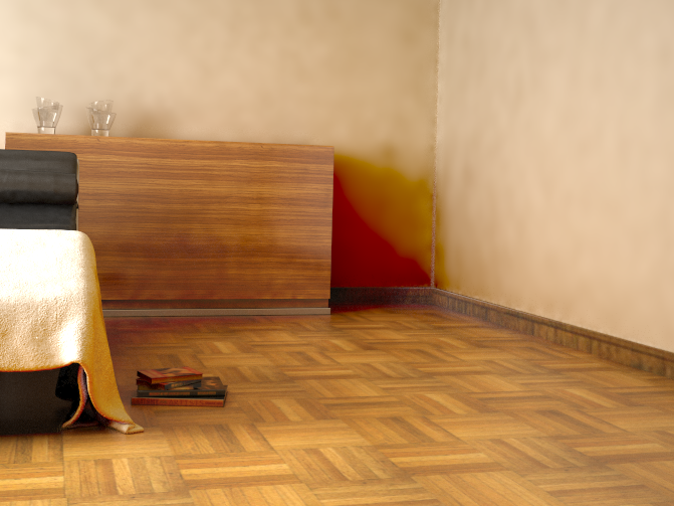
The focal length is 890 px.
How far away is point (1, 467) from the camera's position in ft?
6.82

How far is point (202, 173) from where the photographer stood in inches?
177

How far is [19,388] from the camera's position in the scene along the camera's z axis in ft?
9.34

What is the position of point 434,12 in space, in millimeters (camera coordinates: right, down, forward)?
(592, -1454, 5299)

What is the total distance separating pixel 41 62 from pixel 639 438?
11.6ft

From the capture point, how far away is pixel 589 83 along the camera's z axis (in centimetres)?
387

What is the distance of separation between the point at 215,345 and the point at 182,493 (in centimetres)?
180

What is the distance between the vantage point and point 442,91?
528cm

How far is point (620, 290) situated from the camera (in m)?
3.70

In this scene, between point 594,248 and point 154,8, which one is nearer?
point 594,248

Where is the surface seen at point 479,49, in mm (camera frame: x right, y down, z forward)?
(783, -1113, 4828)

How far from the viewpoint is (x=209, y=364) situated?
334cm

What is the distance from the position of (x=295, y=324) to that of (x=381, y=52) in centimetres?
180

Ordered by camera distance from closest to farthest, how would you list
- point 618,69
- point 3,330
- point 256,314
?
point 3,330, point 618,69, point 256,314

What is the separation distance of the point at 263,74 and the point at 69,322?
2.95 meters

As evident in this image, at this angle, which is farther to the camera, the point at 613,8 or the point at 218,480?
the point at 613,8

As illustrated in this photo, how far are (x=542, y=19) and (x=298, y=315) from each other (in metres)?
1.93

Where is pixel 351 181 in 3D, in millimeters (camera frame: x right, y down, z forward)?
(82, -421, 5216)

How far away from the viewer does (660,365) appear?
3466mm

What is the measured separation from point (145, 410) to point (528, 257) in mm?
2327

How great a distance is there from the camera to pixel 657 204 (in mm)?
3464

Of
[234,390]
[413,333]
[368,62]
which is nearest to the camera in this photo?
[234,390]

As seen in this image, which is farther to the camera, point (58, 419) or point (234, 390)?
point (234, 390)
